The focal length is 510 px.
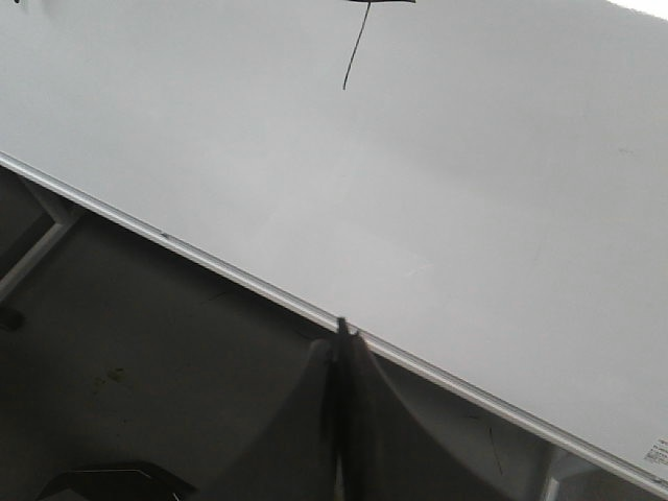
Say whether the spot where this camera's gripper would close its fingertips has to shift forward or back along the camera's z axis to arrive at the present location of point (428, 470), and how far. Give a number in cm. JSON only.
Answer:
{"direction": "back", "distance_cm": 5.1}

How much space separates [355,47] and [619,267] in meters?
0.262

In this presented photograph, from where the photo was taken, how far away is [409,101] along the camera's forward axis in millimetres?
405

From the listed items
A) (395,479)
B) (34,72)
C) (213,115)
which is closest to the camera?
(395,479)

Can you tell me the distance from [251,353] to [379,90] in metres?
0.951

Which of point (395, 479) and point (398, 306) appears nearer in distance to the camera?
point (395, 479)

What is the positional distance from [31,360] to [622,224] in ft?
4.213

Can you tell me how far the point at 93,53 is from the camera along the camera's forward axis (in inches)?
19.88

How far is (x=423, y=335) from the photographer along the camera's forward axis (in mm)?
482

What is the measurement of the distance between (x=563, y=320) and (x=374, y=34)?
0.894ft

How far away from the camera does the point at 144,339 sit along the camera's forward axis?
1.257 m

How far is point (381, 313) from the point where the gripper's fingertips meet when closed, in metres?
0.381

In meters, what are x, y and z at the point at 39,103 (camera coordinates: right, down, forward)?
(-0.314, -0.145, 0.559)

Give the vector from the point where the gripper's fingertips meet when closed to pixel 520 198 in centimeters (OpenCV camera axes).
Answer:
(14.3, -6.3, 28.1)

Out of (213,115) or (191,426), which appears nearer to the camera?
(213,115)

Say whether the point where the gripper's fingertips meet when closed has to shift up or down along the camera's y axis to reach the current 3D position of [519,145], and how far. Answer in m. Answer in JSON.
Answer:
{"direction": "up", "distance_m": 0.101}

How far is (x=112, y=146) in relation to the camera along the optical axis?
544 millimetres

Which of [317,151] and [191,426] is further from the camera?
[191,426]

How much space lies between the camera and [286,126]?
45.6cm

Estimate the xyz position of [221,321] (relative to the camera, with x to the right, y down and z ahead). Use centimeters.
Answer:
(-27.2, 20.8, 128.4)

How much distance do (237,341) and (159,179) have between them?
2.586 feet

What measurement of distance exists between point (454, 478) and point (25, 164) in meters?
0.671

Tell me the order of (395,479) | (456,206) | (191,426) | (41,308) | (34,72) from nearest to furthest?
(395,479) → (456,206) → (34,72) → (191,426) → (41,308)

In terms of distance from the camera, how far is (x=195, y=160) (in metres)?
0.509

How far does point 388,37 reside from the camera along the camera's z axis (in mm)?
393

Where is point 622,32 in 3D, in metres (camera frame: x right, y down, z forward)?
(0.188, -0.132, 0.334)

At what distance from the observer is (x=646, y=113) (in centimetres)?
34.4
